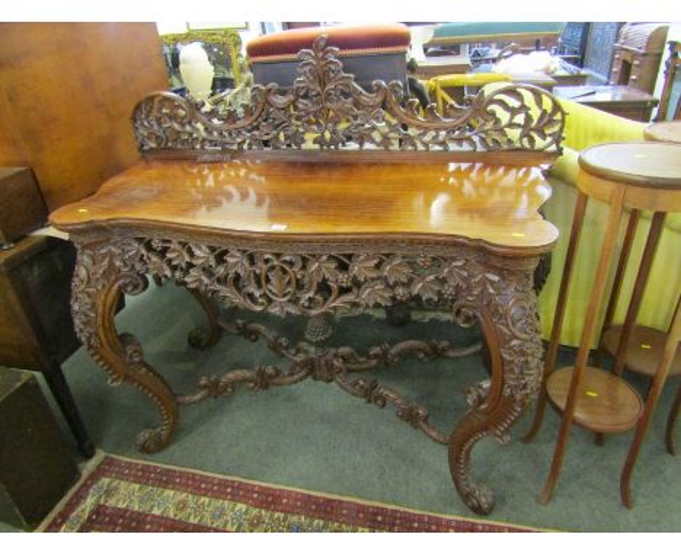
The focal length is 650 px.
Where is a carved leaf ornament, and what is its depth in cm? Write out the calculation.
Pixel: (349, 115)
Opposite edges: (134, 115), (562, 118)
Apparent size = √((562 − 134)² + (118 − 115)²) = 428 px
True size ≈ 130.5 cm
Depth = focal length × true size ÷ apparent size = 650 × 130.5 ÷ 428 = 198.2 cm
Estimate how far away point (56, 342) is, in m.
2.057
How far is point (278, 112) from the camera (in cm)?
201.7
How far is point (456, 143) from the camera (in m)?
1.956
